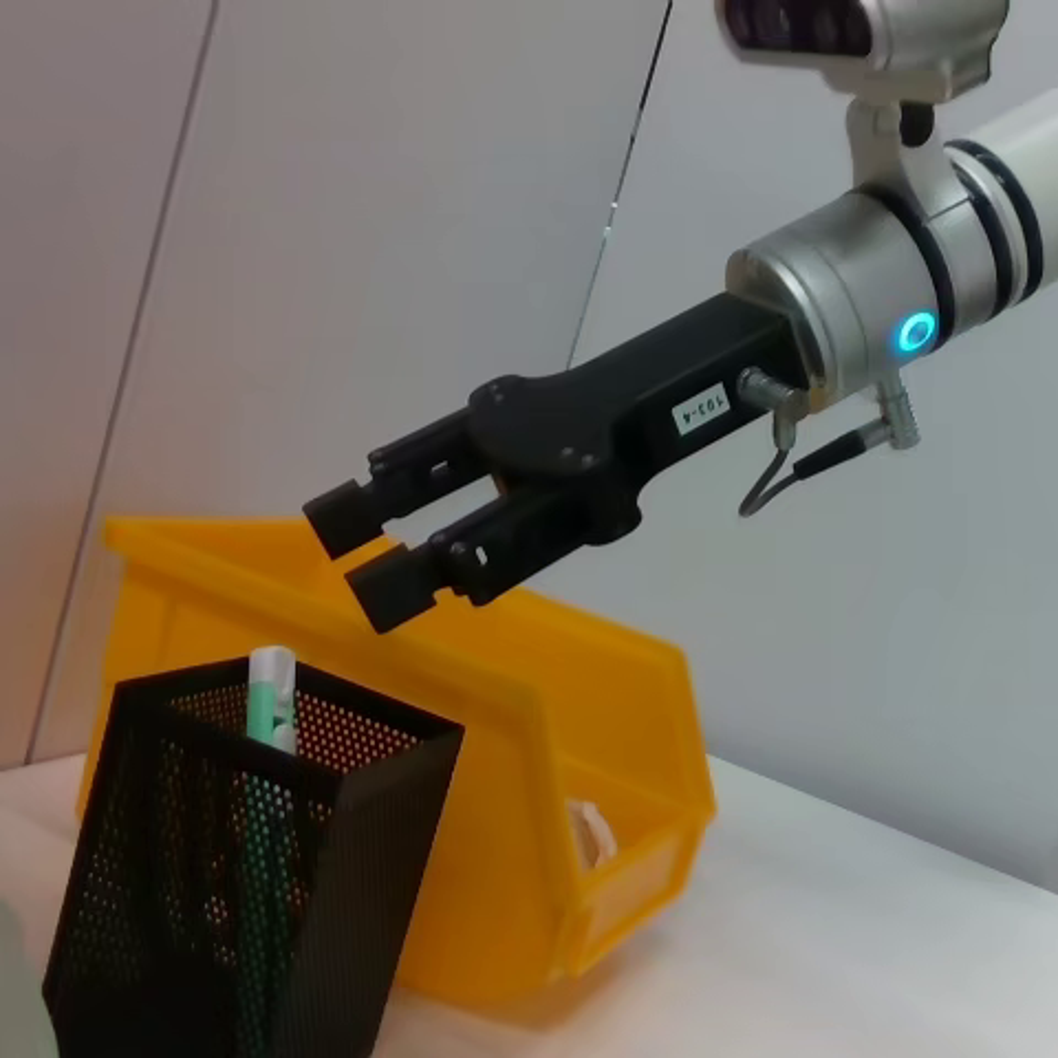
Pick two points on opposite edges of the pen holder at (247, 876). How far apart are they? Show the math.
Real size: about 9.7 cm
Edges: (79, 836), (411, 916)
Apparent size = sqrt((411 - 79)^2 + (916 - 836)^2) = 342 px
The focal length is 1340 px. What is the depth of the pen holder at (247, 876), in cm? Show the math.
Distance from the camera = focal length * real size / apparent size = 1340 * 9.7 / 342 = 38.0 cm
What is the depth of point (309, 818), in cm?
34.4
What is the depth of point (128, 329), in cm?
53.3
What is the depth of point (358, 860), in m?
0.36
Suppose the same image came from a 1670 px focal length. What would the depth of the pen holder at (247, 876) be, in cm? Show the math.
Distance from the camera = focal length * real size / apparent size = 1670 * 9.7 / 342 = 47.4 cm
